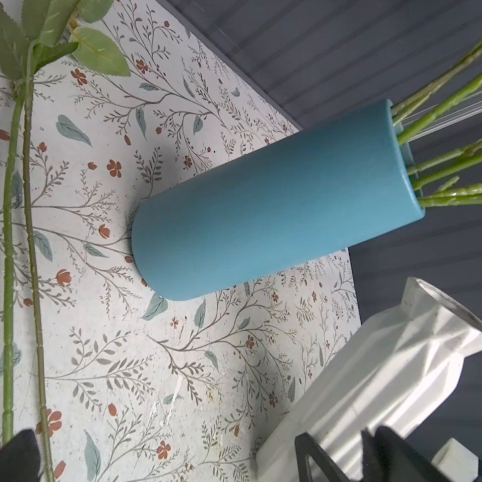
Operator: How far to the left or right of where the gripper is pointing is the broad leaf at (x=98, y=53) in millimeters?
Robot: left by 85 millimeters
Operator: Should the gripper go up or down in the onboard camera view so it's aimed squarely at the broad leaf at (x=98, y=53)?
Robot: up
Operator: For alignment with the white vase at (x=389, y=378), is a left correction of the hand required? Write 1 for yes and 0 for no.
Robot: 0
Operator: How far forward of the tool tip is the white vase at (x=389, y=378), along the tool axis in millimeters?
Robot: approximately 139 millimeters
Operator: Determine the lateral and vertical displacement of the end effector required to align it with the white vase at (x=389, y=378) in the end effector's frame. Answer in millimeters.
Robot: right by 155 millimeters and down by 118 millimeters
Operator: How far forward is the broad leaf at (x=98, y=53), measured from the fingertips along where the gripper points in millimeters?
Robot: approximately 265 millimeters
